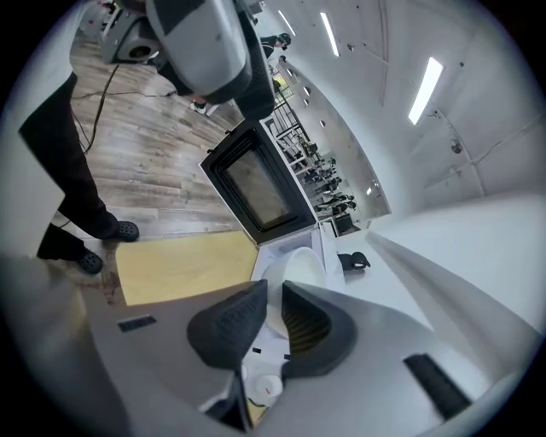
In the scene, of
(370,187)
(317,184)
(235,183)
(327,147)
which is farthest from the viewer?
(317,184)

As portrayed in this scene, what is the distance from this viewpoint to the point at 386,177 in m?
2.343

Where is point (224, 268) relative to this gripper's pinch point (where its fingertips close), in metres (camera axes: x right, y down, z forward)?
(-0.140, 0.090, 0.240)

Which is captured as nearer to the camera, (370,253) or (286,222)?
(286,222)

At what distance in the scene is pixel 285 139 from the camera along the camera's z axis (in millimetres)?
3931

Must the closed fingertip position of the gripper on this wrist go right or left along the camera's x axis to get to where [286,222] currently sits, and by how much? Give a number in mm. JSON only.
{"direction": "right", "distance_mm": 42}

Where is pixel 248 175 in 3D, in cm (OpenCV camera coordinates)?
(-7.9, -13.1, 36.7)

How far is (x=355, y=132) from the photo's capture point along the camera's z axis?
256.8 centimetres

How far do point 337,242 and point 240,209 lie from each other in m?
3.140

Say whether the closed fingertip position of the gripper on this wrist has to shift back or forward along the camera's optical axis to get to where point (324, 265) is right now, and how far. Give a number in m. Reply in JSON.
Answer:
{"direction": "forward", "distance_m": 0.162}

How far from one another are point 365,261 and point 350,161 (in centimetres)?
362.1

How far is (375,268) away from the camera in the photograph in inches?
40.95

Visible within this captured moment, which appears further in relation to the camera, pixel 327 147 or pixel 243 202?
pixel 327 147

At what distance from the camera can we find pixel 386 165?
7.603ft

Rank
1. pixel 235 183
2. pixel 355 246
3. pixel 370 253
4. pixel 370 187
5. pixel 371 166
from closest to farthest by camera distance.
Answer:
pixel 235 183, pixel 370 253, pixel 355 246, pixel 371 166, pixel 370 187

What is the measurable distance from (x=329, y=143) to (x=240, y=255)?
4612mm

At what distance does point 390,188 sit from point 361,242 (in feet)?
4.867

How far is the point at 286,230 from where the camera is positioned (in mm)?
418

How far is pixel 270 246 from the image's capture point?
46.2 cm

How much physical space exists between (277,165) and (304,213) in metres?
0.158

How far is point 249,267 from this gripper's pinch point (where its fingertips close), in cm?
34.7

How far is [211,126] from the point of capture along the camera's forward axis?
169.4 centimetres

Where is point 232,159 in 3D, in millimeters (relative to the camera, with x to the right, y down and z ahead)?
(-126, -177, 348)

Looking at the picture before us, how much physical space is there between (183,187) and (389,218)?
12.381 feet

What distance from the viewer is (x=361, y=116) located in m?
2.408

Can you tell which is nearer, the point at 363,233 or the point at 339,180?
the point at 363,233

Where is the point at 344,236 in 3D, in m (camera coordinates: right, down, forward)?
(1.783, 0.458, 3.085)
